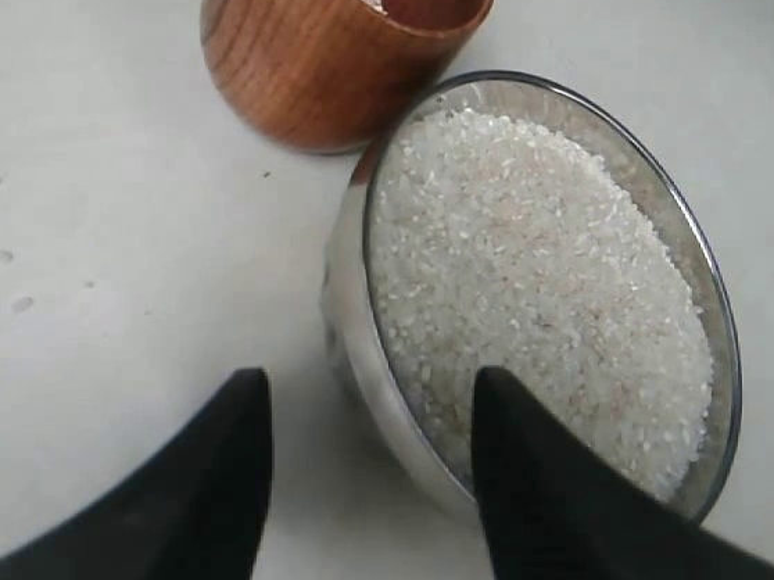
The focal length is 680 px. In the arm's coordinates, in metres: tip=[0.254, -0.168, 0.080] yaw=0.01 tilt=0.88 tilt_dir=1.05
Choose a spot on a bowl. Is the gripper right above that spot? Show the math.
Bowl: pixel (318, 68)
Spot straight below the gripper: (202, 451)
Gap right in the picture ≈ 0.004 m
Gap up in the picture ≈ 0.096 m
Picture right, in the arm's axes = (cos(yaw), sin(yaw)) = (cos(0.01), sin(0.01)) = (1.000, 0.010)
Picture up, in the arm's axes = (-sin(yaw), cos(yaw)) = (-0.010, 1.000)
Move = gap right × picture right + gap up × picture up = 0.004 × (1.000, 0.010) + 0.096 × (-0.010, 1.000) = (0.003, 0.096) m
Goal = tip + move = (0.254, -0.168) + (0.003, 0.096) = (0.257, -0.072) m
Length of the move = √(0.003² + 0.096²) = 0.096 m
Lined up (within 0.02 m)? 0.096 ≥ 0.02, so no
